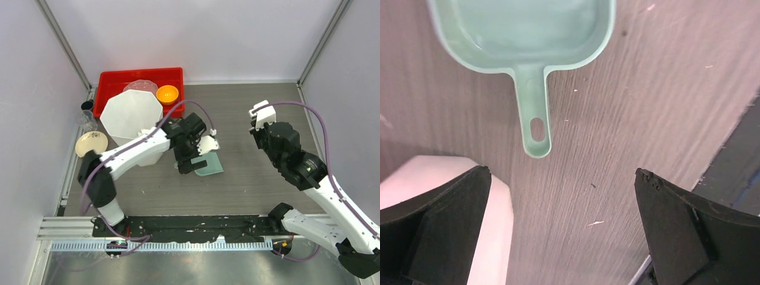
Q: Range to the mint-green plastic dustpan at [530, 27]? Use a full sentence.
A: The range from the camera to the mint-green plastic dustpan at [530, 27] is 0.210 m.
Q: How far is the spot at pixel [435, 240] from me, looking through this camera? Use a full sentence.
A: Relative to the camera, the spot at pixel [435, 240] sits at a depth of 0.085 m.
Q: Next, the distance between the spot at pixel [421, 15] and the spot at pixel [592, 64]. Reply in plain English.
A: Straight-line distance, the spot at pixel [421, 15] to the spot at pixel [592, 64]: 0.153 m.
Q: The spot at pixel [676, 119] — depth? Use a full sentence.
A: Looking through the camera, the spot at pixel [676, 119] is about 0.255 m away.
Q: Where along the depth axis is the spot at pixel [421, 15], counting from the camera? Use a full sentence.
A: The distance between the camera and the spot at pixel [421, 15] comes out to 0.208 m.
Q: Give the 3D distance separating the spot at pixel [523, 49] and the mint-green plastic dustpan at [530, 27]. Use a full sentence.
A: A string stretched from the spot at pixel [523, 49] to the mint-green plastic dustpan at [530, 27] would measure 0.020 m.
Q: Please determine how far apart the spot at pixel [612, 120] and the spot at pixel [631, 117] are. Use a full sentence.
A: The direct distance between the spot at pixel [612, 120] and the spot at pixel [631, 117] works out to 0.020 m.
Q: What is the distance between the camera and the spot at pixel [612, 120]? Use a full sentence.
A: The distance between the camera and the spot at pixel [612, 120] comes out to 0.258 m.
